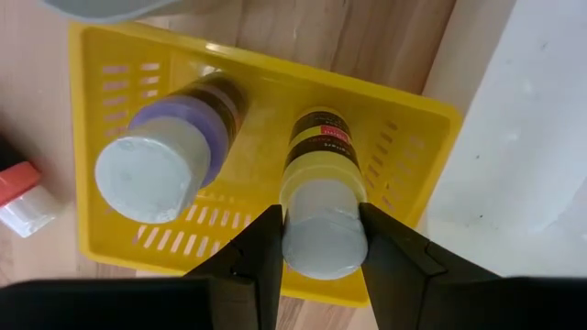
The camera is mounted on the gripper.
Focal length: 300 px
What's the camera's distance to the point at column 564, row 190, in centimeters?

19.3 centimeters.

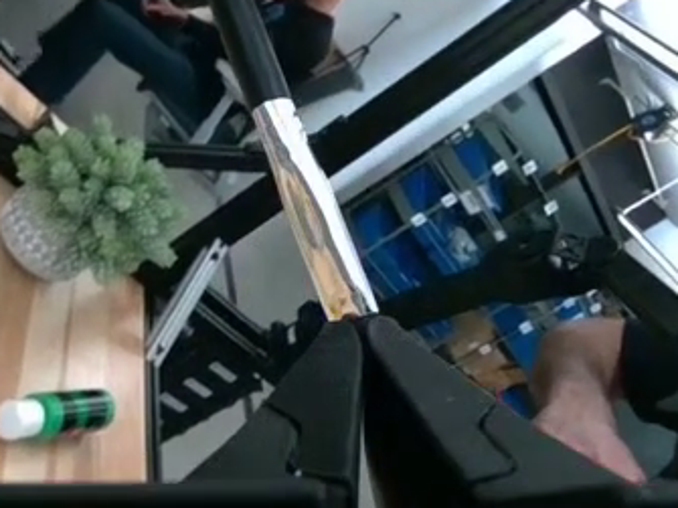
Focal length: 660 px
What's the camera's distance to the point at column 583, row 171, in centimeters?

476.2 centimeters.

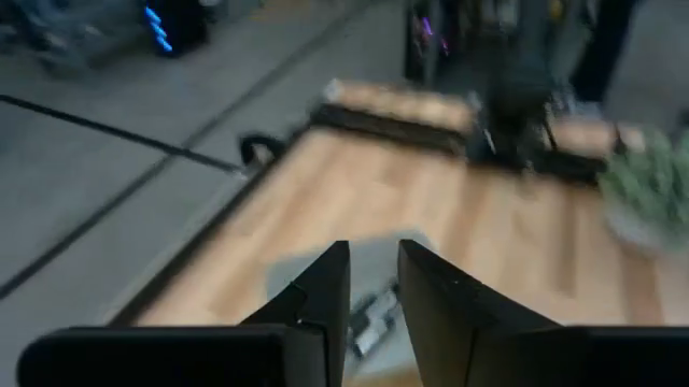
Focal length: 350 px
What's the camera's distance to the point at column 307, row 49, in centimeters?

327.5 centimeters.

